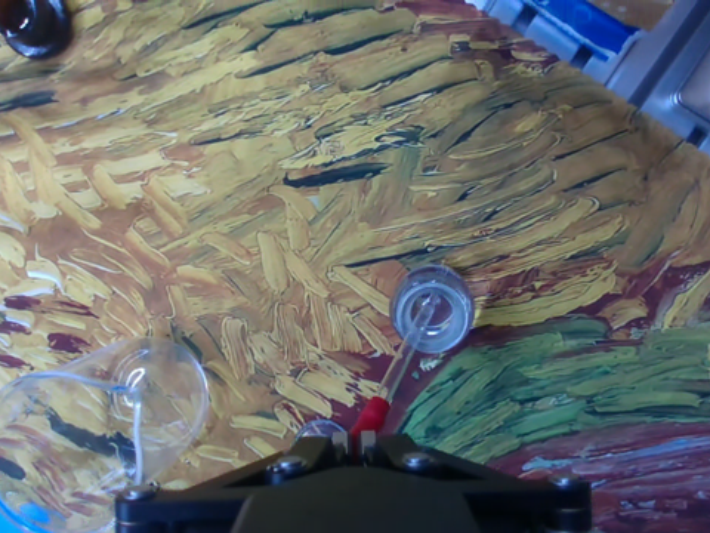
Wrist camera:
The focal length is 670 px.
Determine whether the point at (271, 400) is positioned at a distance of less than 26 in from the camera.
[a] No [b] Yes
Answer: b
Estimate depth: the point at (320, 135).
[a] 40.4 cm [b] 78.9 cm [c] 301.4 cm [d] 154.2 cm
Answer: a
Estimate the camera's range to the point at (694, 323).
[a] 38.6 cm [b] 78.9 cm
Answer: a
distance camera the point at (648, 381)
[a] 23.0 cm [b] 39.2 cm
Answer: b
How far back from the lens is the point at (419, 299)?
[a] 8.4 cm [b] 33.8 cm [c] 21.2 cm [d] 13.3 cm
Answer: b
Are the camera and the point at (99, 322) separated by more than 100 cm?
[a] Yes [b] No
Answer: b
